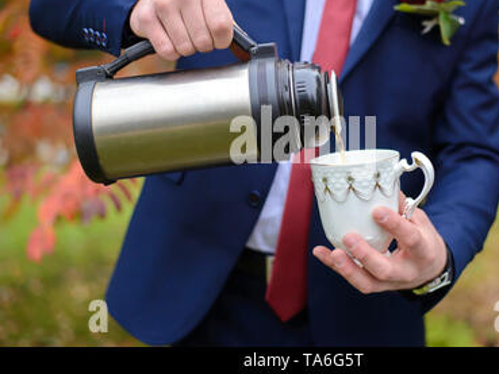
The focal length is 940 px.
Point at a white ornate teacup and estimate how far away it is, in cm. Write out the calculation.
Pixel: (364, 192)
Edge pixels: (319, 211), (430, 162)
Span in pixels = sqrt((430 - 319)^2 + (211 - 162)^2) = 121 px
Real span ≈ 11.3 cm
Depth = focal length * real span / span in pixels = 940 * 11.3 / 121 = 87.8 cm
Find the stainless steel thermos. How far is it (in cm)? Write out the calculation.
Pixel: (192, 110)
Edge pixels: (73, 128), (336, 85)
Span in pixels = sqrt((336 - 73)^2 + (128 - 85)^2) = 266 px
Real span ≈ 24.3 cm
Depth = focal length * real span / span in pixels = 940 * 24.3 / 266 = 85.9 cm
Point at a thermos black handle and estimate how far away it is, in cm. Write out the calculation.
Pixel: (148, 49)
Edge pixels: (102, 66), (256, 42)
Span in pixels = sqrt((256 - 102)^2 + (66 - 42)^2) = 156 px
Real span ≈ 14.5 cm
Depth = focal length * real span / span in pixels = 940 * 14.5 / 156 = 87.4 cm
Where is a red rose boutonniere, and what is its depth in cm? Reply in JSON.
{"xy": [432, 2], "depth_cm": 99.7}
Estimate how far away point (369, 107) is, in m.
1.05
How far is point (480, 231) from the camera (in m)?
1.03
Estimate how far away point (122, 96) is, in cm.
85.8
